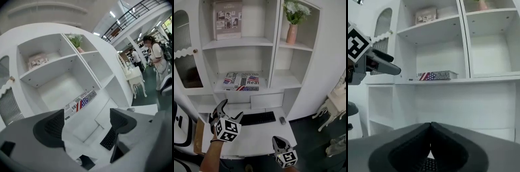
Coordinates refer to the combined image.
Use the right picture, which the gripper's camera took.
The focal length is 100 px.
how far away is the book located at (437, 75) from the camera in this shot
42.4 cm.
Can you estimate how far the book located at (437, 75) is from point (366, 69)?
27.6 cm.
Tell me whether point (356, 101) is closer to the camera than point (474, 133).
No.
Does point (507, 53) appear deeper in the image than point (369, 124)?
No.
